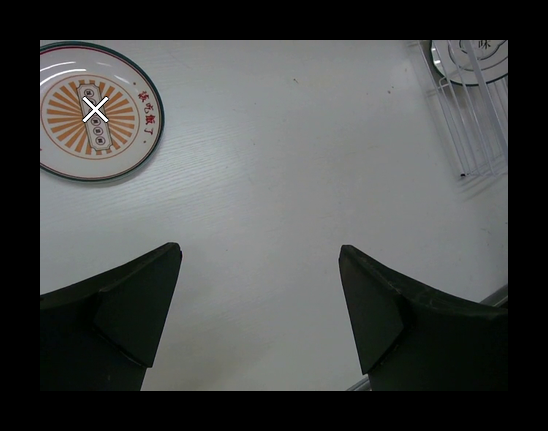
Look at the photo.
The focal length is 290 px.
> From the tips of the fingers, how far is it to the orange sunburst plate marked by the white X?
Around 13.7in to the orange sunburst plate marked by the white X.
